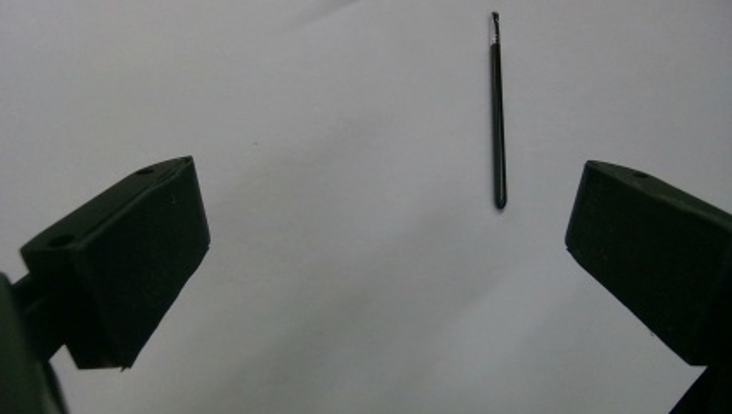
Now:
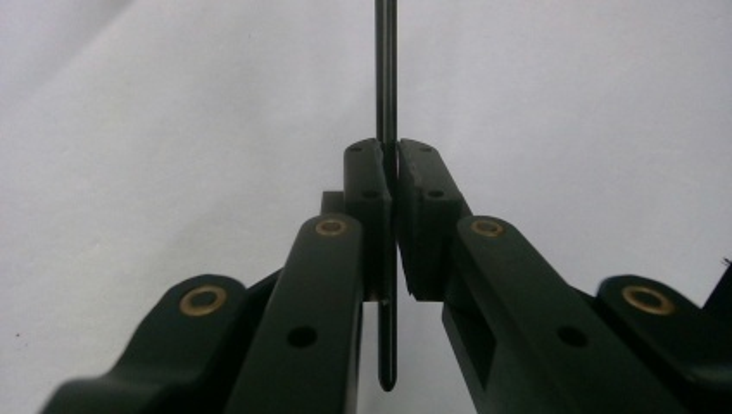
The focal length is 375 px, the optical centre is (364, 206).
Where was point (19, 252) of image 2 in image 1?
[267, 100]
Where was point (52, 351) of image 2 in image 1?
[273, 157]
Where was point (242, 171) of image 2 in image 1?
[421, 86]
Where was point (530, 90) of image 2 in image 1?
[638, 79]
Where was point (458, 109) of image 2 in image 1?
[580, 80]
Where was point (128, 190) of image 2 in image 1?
[343, 82]
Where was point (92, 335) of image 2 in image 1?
[301, 154]
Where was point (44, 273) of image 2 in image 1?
[279, 114]
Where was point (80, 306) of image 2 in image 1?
[297, 136]
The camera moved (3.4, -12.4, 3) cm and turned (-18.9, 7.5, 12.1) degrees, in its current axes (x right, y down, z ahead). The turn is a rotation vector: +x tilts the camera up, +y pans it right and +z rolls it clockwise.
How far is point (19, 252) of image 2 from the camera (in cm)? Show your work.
Match in image 1: (267, 100)
Lens distortion: small
With the camera's turn undone = (267, 100) rotated by (18.9, -7.5, -12.1) degrees = (152, -27)
Parallax in y = -27 - 252 = -279 px
Pixels from centre = -27 - 206 = -233 px
Depth = (focal length * move down - pixels from centre * move ahead) / parallax = (375 * (-12.4) - (-233) * 3) / (-279) = (-4650 - (-699)) / (-279) = -3951 / (-279) = 14.2 cm
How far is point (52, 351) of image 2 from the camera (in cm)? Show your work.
Match in image 1: (273, 157)
Lens distortion: small
With the camera's turn undone = (273, 157) rotated by (18.9, -7.5, -12.1) degrees = (183, 46)
Parallax in y = 46 - 351 = -305 px
Pixels from centre = 46 - 206 = -160 px
Depth = (focal length * move down - pixels from centre * move ahead) / parallax = (375 * (-12.4) - (-160) * 3) / (-305) = (-4650 - (-480)) / (-305) = -4170 / (-305) = 13.7 cm
